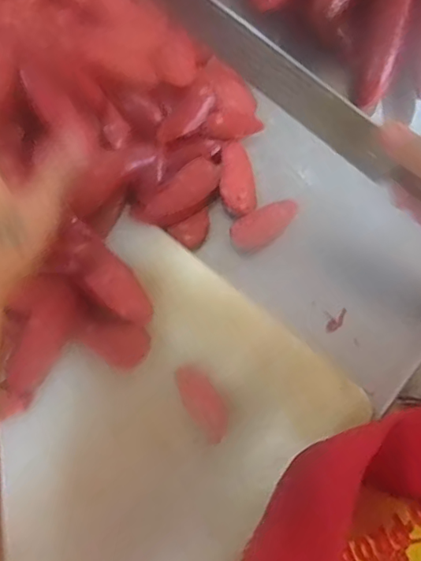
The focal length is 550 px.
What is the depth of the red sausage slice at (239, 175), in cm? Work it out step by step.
Endpoints: (232, 141), (240, 217)
True size ≈ 7.2 cm
Size in pixels = √((240 - 232)² + (217 - 141)²) = 76 px
Depth = focal length · true size / size in pixels = 550 · 7.2 / 76 = 52.1 cm
